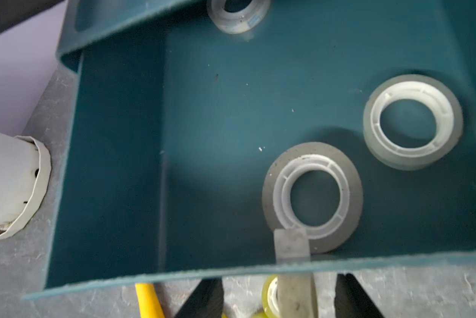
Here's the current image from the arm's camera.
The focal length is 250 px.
- the yellow handle from gripper fingertips: 26.4 cm
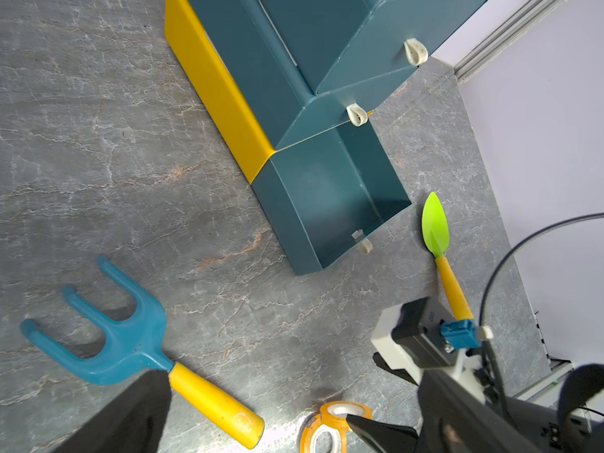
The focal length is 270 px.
- the yellow handle at column 240, row 422 from gripper fingertips: 18.4 cm
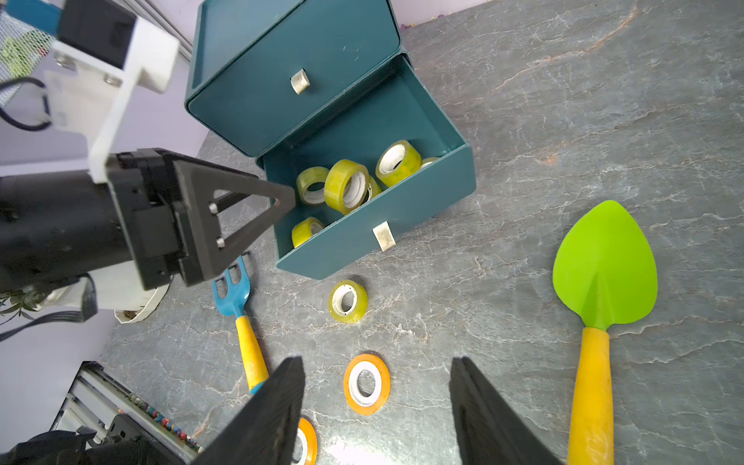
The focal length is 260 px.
- the drawer at column 391, row 112 from gripper fingertips: 26.6 cm
